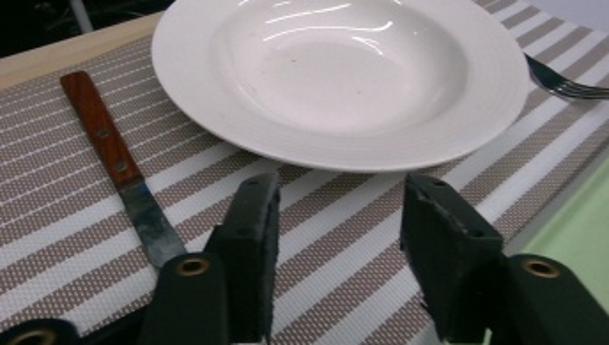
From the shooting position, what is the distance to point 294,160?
0.158 m

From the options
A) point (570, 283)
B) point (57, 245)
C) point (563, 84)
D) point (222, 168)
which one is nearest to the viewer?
point (570, 283)

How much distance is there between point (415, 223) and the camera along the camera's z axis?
9.5 cm

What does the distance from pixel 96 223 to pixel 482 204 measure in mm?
186

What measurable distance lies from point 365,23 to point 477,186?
5.51 inches

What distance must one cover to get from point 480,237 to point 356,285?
9.7 cm

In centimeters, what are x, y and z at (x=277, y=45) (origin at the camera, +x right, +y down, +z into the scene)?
(-1.8, -8.5, 25.8)

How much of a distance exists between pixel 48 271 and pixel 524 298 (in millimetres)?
174

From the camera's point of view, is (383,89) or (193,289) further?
(383,89)

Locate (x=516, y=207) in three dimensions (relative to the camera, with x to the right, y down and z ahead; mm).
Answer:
(107, 18, 191)

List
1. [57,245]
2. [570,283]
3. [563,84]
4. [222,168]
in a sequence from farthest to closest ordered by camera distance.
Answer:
[563,84], [222,168], [57,245], [570,283]

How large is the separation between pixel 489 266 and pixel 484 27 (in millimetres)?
216

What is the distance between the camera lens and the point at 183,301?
62 millimetres

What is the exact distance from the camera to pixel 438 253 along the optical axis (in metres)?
0.082

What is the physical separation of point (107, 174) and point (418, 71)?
19.1 centimetres

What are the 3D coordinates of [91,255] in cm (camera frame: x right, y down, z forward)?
(-9.2, 3.6, 16.4)

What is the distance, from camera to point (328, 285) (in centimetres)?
16.1

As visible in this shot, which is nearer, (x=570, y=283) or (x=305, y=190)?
(x=570, y=283)

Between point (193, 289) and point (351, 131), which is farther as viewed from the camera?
point (351, 131)

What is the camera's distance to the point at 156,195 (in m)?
0.187

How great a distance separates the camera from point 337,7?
0.271 m

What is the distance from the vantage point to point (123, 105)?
22.7cm

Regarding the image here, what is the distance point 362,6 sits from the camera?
0.887 feet
